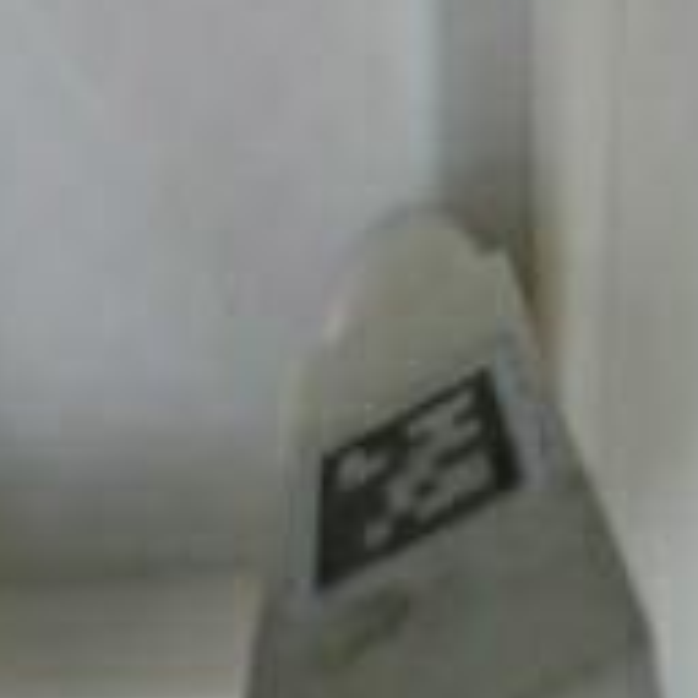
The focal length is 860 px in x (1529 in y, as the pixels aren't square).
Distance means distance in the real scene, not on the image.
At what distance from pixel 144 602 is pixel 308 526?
0.068m

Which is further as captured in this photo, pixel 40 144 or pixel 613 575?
pixel 40 144

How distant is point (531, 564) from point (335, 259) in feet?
0.262

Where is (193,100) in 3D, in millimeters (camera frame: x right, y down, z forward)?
(-25, -22, 141)

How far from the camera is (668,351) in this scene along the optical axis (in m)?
0.119

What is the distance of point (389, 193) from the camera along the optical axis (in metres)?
0.143

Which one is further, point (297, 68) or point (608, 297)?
point (297, 68)

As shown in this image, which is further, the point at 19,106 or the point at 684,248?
the point at 19,106

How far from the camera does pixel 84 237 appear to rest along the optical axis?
14.5 centimetres

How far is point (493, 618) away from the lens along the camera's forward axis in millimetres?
65

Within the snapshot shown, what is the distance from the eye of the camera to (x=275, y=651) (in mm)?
74

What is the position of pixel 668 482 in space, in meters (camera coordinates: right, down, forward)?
(0.047, 0.011, 0.123)

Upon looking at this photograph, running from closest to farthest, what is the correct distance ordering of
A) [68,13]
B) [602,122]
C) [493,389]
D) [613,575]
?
[613,575], [493,389], [602,122], [68,13]

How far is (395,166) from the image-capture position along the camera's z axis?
142mm

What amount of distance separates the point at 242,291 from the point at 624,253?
2.47 inches

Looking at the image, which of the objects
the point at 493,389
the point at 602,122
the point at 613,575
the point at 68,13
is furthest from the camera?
the point at 68,13

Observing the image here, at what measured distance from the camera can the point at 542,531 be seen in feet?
0.234

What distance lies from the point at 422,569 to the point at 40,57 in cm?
9.3

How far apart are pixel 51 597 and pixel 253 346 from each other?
4.1 centimetres

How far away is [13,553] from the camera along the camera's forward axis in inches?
6.04

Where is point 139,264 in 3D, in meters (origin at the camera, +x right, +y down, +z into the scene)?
(-0.034, -0.008, 0.145)

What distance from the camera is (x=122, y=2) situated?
13.9 centimetres
